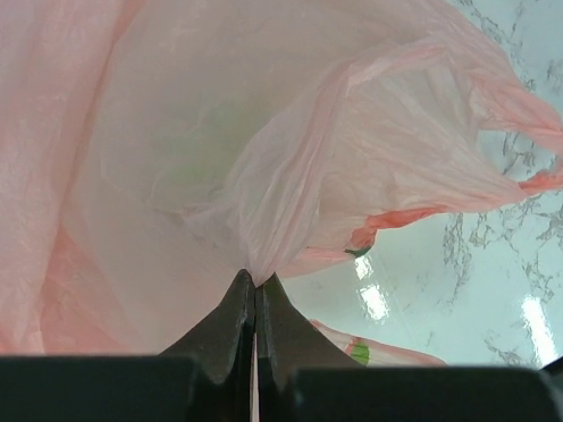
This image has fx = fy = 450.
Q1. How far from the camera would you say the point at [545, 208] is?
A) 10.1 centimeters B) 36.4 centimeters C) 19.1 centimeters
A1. B) 36.4 centimeters

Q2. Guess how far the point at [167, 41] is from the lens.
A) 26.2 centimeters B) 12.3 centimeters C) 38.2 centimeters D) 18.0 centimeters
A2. A) 26.2 centimeters

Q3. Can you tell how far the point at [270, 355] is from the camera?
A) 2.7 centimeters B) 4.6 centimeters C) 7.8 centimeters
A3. C) 7.8 centimeters

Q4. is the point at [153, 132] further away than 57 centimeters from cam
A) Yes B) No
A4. B) No

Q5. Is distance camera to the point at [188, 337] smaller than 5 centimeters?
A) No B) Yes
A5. A) No

